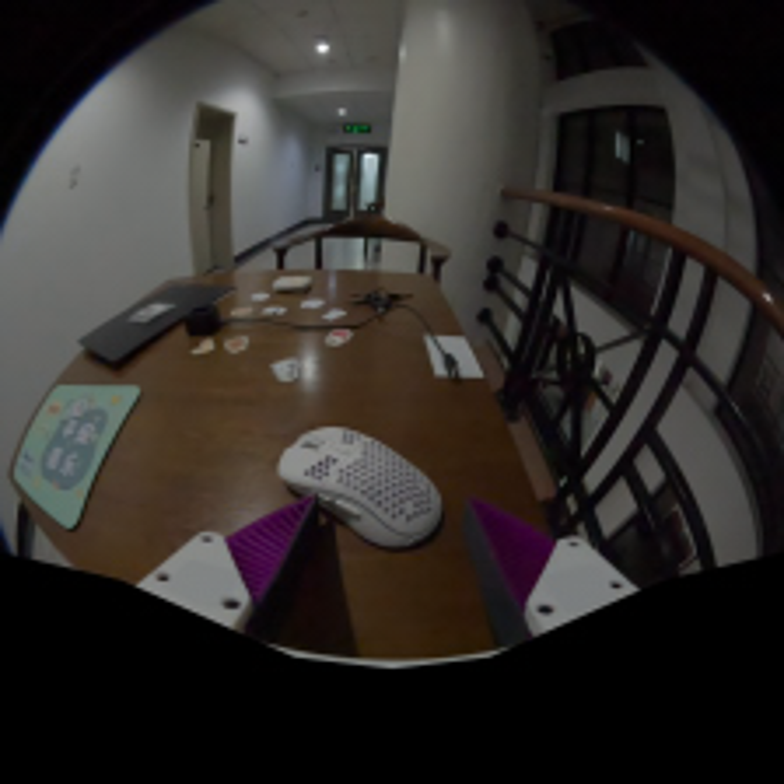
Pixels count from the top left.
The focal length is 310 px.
To grasp the white mouse located at (355,477), the gripper must open about 5.7cm.
Along the camera's viewing axis, the dark laptop located at (138,337) is 35.1cm out.
The real-world distance between the white mouse located at (355,477) and the dark laptop located at (138,337) is approximately 43.8cm.
